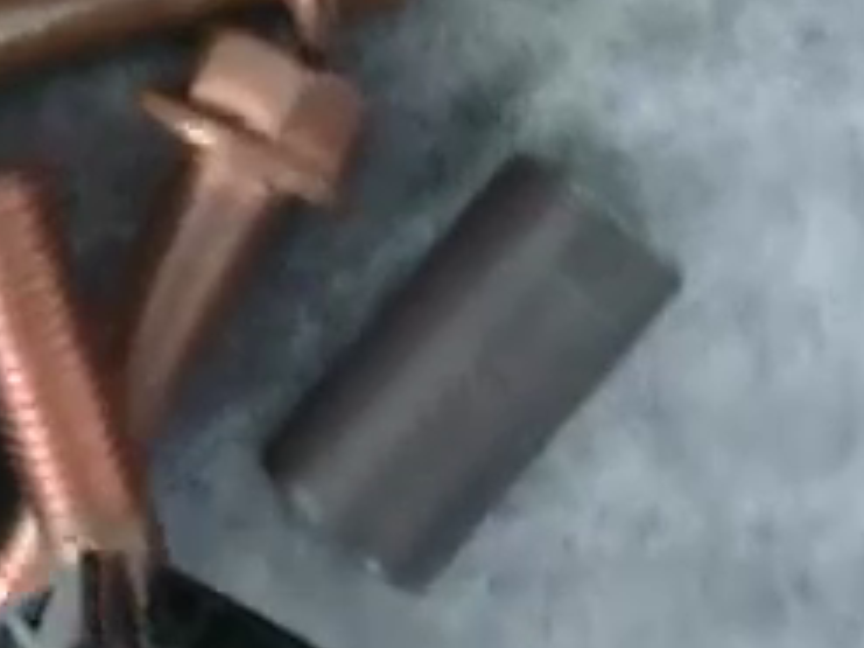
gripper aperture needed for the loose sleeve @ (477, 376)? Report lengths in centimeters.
Approximately 1.9 cm.
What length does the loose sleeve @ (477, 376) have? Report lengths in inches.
1.5 in.
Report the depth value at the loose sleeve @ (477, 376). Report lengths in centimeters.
It's 14.0 cm away.
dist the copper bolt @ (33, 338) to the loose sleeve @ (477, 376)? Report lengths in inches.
About 1.5 in apart.
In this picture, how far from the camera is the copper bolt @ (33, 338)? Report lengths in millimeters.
Roughly 133 mm from the viewpoint.
